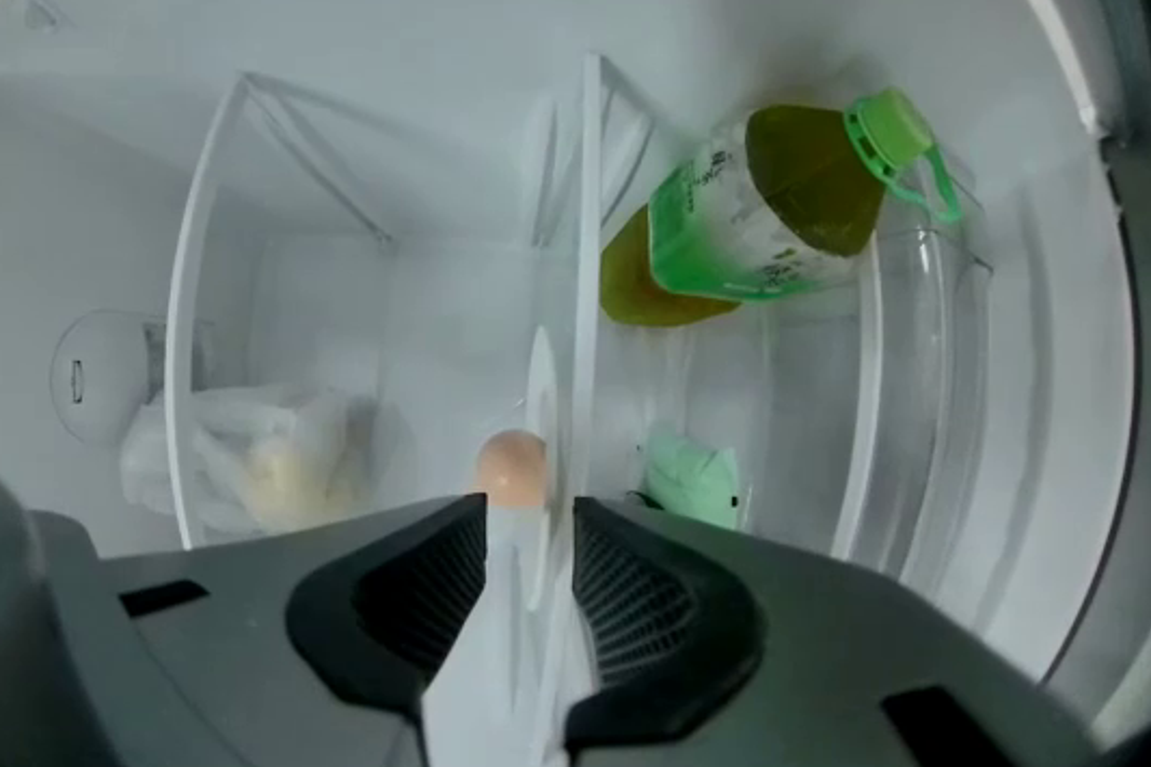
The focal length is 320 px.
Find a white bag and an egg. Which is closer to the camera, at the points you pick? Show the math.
White bag: at (268, 454), depth ≈ 23.1 cm
Egg: at (515, 467), depth ≈ 14.1 cm
Depths: 14.1 < 23.1
Closer: egg
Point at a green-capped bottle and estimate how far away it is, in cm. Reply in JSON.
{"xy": [778, 197], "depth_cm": 12.2}
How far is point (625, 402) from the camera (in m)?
0.406
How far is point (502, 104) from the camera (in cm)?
17.1
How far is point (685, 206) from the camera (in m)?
0.173
